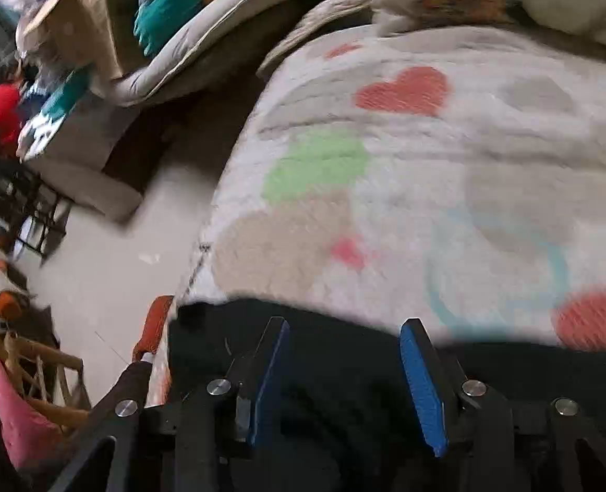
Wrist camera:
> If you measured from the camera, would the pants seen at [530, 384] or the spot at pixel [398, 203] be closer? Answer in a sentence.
Comparing how far the pants seen at [530, 384] and the spot at pixel [398, 203] are from the camera, the nearer is the pants seen at [530, 384].
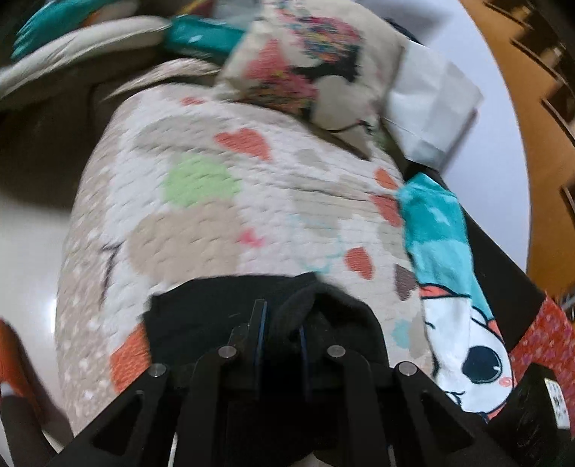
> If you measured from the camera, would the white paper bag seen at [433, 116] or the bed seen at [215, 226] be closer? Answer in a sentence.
Comparing how far the white paper bag seen at [433, 116] and the bed seen at [215, 226] are from the camera, the nearer is the bed.
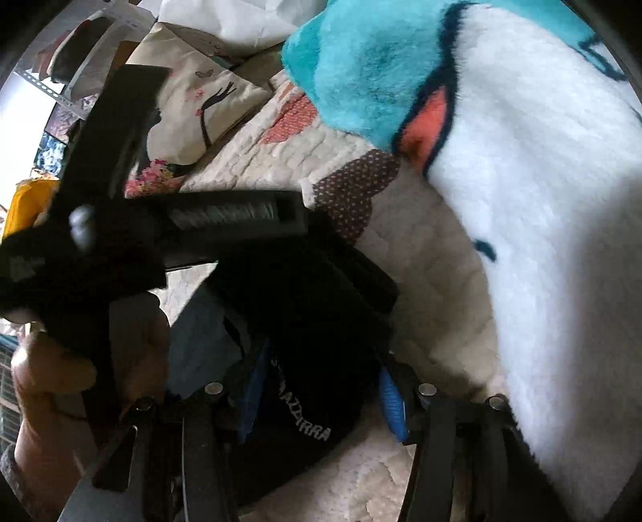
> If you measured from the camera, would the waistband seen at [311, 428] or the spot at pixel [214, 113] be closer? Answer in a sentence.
Comparing how far the waistband seen at [311, 428] and the spot at pixel [214, 113] are from the camera, the nearer is the waistband seen at [311, 428].
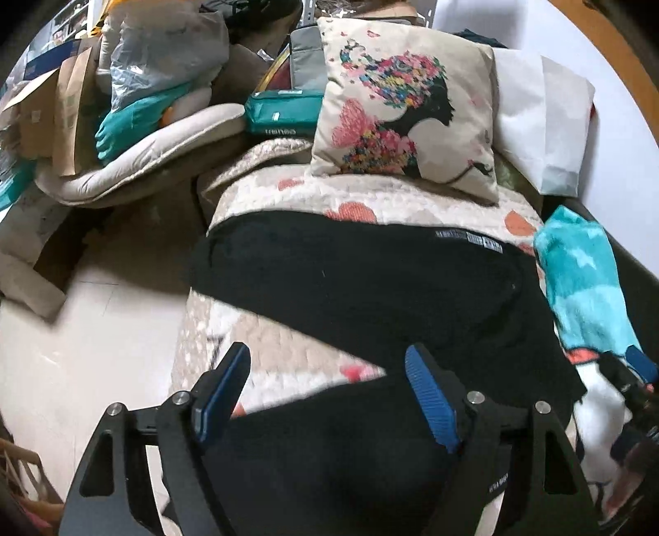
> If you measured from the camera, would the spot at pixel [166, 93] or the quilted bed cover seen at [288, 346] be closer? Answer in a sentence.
Comparing how far the spot at pixel [166, 93] and the quilted bed cover seen at [288, 346] are from the camera, the nearer is the quilted bed cover seen at [288, 346].
